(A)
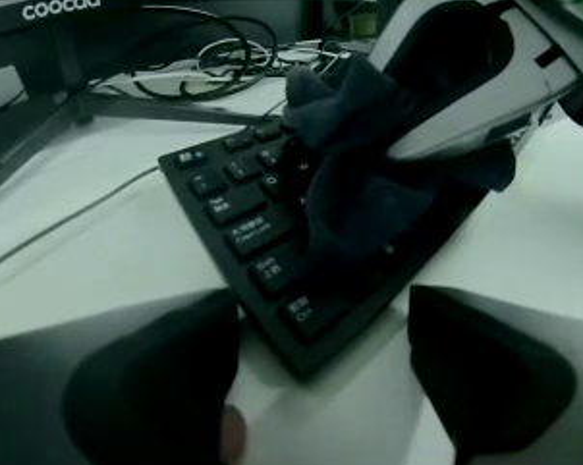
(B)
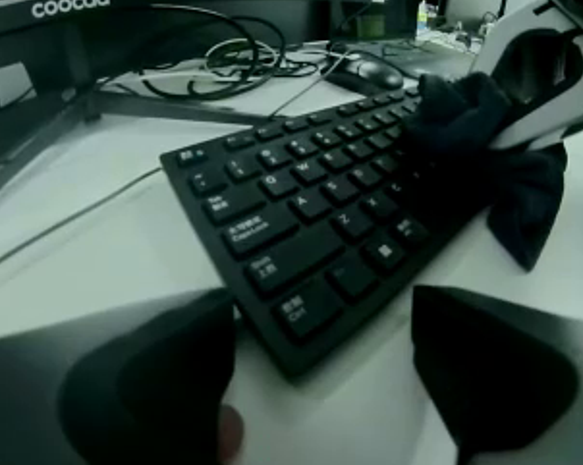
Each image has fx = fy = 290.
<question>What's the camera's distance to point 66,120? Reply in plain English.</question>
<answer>In this image, the depth of point 66,120 is roughly 0.200 m.</answer>
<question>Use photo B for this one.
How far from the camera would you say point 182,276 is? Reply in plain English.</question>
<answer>The estimated depth of point 182,276 from the camera is 0.131 m.</answer>
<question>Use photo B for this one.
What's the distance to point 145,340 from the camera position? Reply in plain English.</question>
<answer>From the lens, point 145,340 is about 0.059 m away.</answer>
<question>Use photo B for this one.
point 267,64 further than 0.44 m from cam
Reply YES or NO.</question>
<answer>NO</answer>
